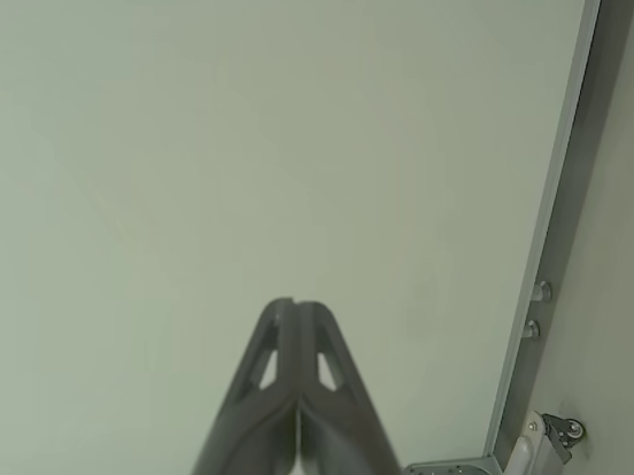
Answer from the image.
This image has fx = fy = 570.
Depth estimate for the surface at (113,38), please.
It's 68.1 centimetres away.

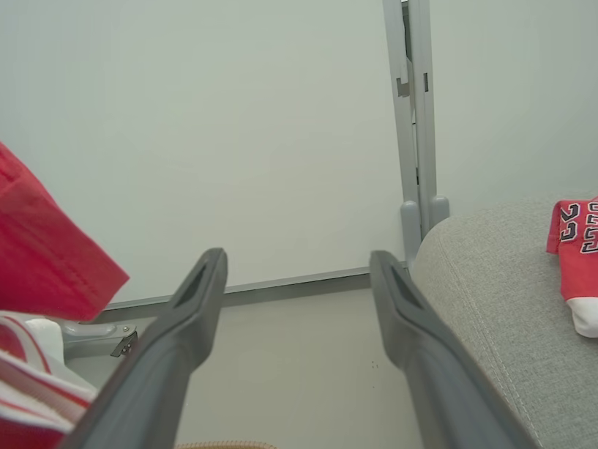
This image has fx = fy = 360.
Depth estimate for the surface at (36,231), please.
It's 11.7 centimetres away.

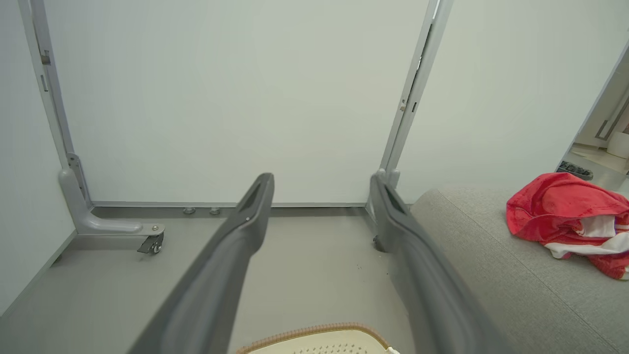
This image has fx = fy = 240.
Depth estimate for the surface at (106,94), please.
It's 60.4 centimetres away.

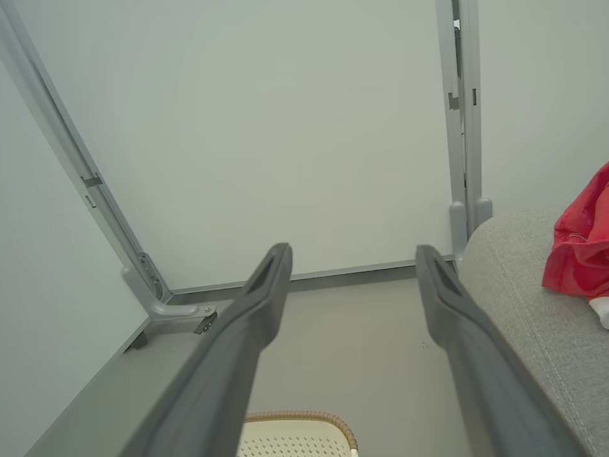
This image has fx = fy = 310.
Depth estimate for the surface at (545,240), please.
It's 35.5 centimetres away.

